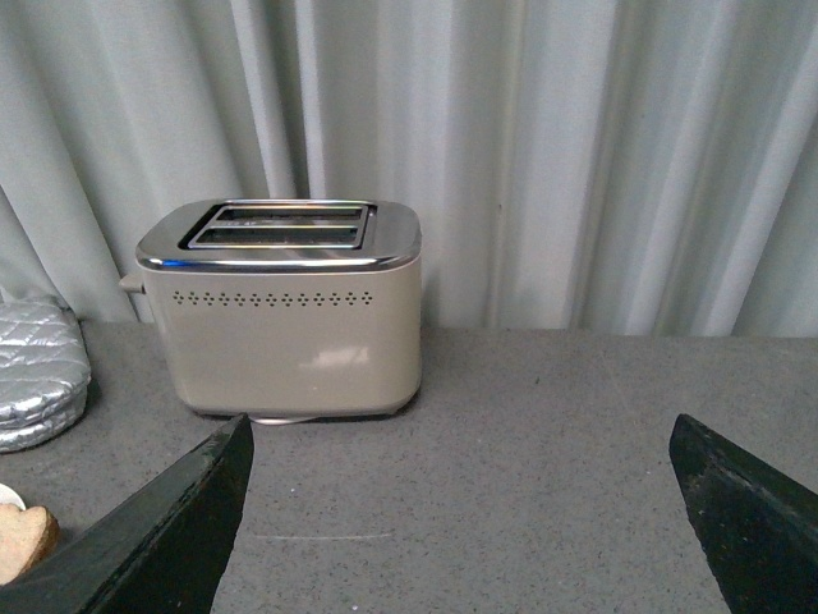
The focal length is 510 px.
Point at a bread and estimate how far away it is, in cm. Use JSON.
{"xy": [30, 534], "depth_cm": 35.9}
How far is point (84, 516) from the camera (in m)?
0.415
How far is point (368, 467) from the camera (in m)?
0.456
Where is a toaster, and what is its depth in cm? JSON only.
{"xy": [285, 301], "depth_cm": 42.4}
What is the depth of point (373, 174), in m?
0.622
